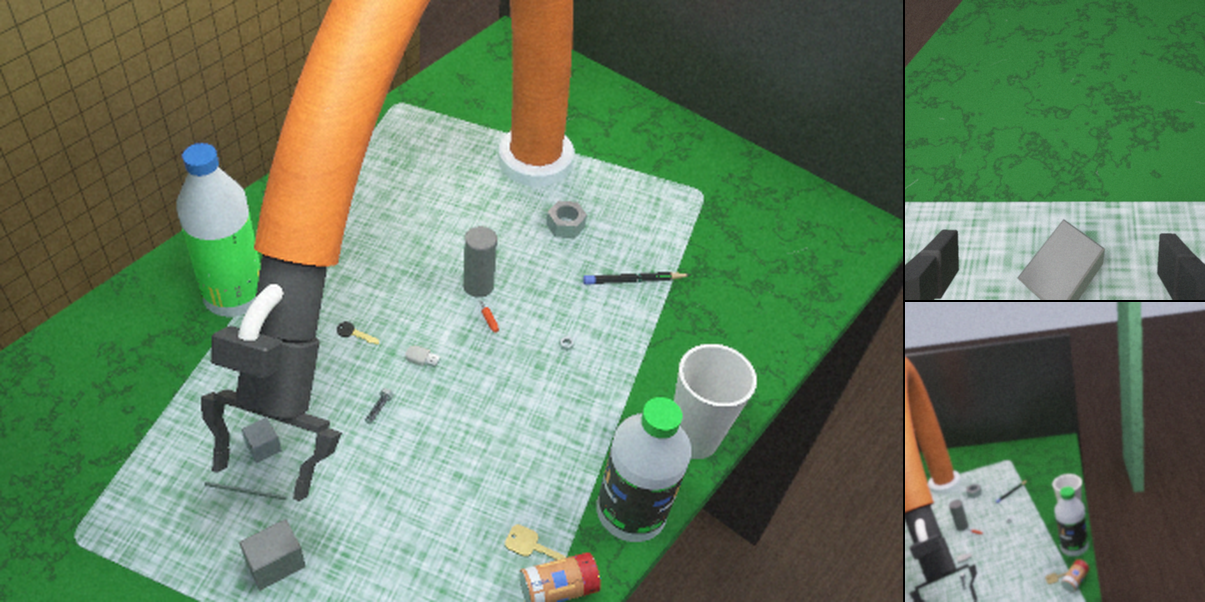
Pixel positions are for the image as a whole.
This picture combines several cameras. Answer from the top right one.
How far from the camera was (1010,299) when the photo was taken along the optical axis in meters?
0.21

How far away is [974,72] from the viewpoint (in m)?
0.33

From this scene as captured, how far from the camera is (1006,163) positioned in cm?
26.6

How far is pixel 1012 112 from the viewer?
0.30 meters

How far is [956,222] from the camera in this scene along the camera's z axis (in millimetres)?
241

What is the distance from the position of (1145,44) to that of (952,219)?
25.2 centimetres

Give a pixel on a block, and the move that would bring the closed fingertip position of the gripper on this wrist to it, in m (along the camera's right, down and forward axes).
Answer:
[1063, 265], offset (0.004, 0.030, 0.070)

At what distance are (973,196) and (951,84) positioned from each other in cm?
13.2

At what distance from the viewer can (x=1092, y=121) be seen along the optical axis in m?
0.28

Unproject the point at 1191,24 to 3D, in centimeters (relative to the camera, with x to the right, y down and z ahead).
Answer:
(14.7, -13.5, 33.8)

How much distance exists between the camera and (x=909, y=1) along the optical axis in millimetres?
1872

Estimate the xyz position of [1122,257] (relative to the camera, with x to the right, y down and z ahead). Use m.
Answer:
(0.046, 0.073, 0.215)

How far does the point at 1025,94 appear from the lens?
0.31 metres

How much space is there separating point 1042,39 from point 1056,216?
0.21 metres
